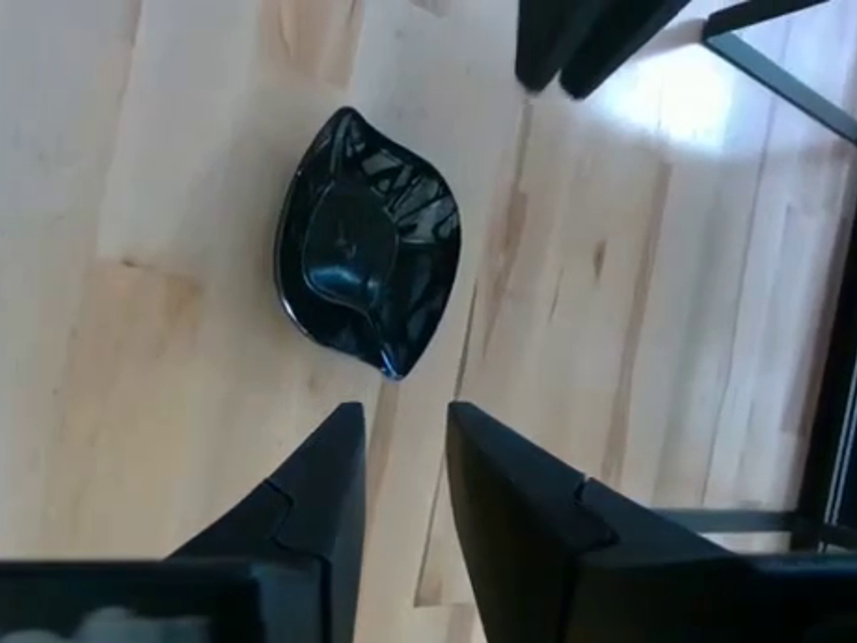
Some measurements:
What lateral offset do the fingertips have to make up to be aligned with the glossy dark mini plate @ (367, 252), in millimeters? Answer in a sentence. The side-to-side move that centers the gripper on the glossy dark mini plate @ (367, 252) is 8 millimetres to the left.
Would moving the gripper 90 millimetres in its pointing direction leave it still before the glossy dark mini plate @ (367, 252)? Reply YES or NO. YES
